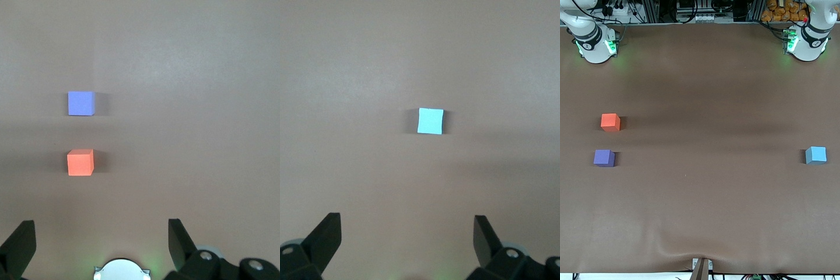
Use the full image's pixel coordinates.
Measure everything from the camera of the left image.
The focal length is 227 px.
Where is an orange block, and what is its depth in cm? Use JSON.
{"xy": [80, 162], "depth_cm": 60.9}
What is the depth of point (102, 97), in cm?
63.0
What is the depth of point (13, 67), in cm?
62.4
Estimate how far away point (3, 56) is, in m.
0.618
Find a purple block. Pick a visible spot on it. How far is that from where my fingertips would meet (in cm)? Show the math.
Where the fingertips would meet: at (102, 223), depth ≈ 16.4 cm
Purple block: at (81, 104), depth ≈ 57.6 cm
Ahead = object depth − fingertip depth = 57.6 − 16.4 = 41.2 cm
Right of the fingertips ≈ -7.8 cm
Down from the fingertips ≈ -15.4 cm
Distance = √(ahead² + right² + down²) = √(41.2² + (-7.8)² + (-15.4)²) = 44.7 cm
